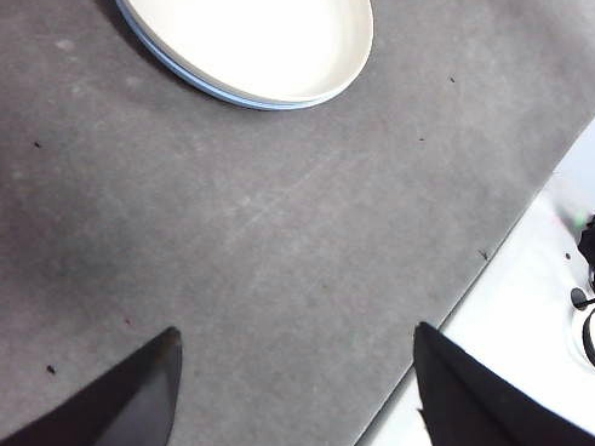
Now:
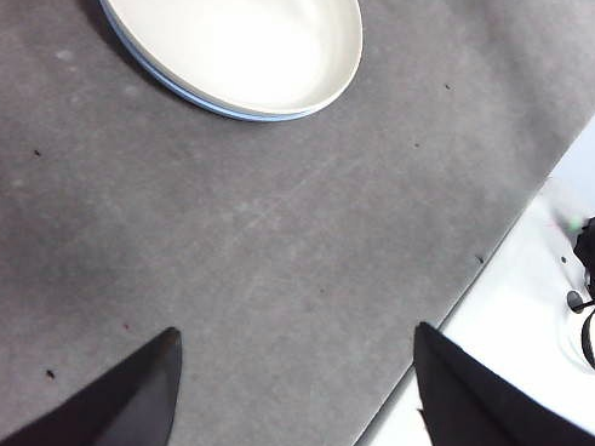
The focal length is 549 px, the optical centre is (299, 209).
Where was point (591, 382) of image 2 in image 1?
[594, 381]
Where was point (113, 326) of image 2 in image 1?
[114, 322]
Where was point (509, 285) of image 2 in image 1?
[513, 281]
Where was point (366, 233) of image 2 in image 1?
[370, 228]
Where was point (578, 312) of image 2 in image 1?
[582, 309]
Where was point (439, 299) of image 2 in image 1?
[442, 296]
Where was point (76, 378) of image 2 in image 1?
[77, 374]
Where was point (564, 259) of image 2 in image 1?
[568, 256]
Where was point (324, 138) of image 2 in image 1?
[328, 132]
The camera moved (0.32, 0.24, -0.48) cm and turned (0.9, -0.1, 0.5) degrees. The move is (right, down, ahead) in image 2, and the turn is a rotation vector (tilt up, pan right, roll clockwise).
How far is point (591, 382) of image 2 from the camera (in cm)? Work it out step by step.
Match in image 1: (594, 381)
Lens distortion: small
Corrected for the turn = (594, 381) rotated by (-0.9, 0.1, -0.5) degrees = (598, 388)
Parallax in x = 598 - 591 = 7 px, too small to triangulate
Depth by eye: about 45.3 cm
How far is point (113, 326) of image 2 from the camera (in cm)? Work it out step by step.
Match in image 1: (114, 322)
Lens distortion: small
Corrected for the turn = (114, 322) rotated by (-0.9, 0.1, -0.5) degrees = (115, 333)
Parallax in y = 333 - 326 = 7 px, too small to triangulate
Depth by eye: about 29.9 cm
